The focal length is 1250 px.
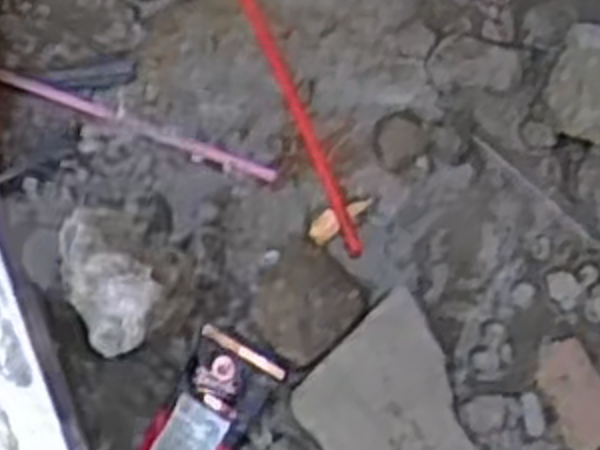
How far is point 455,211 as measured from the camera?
73.4 cm

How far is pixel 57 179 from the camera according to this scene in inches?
29.85

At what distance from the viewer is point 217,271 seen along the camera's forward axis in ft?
2.435

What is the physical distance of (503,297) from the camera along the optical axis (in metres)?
0.722

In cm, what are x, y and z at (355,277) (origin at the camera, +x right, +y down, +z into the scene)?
(3.2, 3.0, 72.9)

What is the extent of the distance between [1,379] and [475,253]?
0.382 meters

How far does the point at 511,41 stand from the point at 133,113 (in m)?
0.238

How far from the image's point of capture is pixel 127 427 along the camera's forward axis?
0.717m

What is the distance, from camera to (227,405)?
698mm

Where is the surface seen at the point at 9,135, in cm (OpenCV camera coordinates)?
(-17.7, -5.5, 76.0)

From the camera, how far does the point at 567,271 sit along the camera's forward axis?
0.724 meters

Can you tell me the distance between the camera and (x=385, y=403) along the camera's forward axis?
68.1 centimetres

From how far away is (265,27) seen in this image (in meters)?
0.780

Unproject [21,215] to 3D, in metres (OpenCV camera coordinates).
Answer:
(-0.169, -0.006, 0.757)
